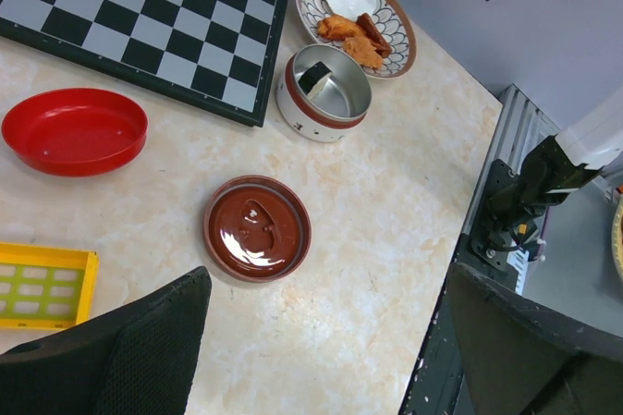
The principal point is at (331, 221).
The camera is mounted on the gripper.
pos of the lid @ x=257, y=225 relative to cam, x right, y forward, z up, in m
[-0.080, 0.433, -0.004]
